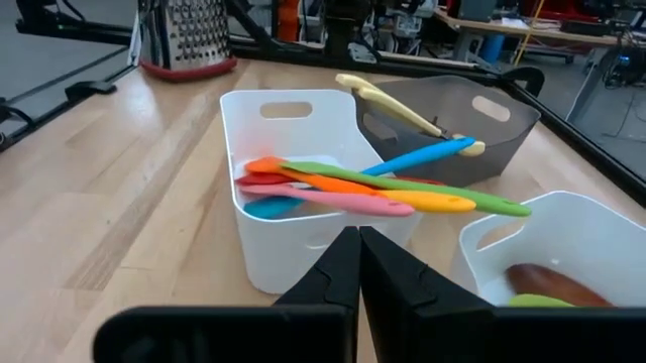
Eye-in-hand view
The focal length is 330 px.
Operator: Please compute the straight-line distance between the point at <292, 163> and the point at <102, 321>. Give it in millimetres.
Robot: 178
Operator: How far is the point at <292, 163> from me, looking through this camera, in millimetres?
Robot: 293
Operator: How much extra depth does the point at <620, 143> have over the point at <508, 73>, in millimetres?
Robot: 2071
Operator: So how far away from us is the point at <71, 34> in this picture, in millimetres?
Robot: 678
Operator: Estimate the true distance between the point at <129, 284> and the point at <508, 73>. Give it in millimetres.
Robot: 786
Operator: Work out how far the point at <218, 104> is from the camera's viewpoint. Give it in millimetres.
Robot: 492
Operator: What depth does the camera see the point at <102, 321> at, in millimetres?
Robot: 209
